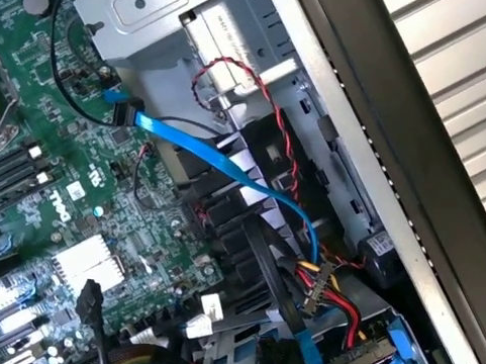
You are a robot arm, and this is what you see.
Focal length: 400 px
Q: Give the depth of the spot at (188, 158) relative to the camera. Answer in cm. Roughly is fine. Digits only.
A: 25
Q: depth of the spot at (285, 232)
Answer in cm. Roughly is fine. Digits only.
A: 25
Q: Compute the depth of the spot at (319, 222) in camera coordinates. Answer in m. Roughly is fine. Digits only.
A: 0.24
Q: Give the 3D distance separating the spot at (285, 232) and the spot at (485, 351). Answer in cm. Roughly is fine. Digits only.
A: 12
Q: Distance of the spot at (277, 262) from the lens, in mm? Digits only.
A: 184
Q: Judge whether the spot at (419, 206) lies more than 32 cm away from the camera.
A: No
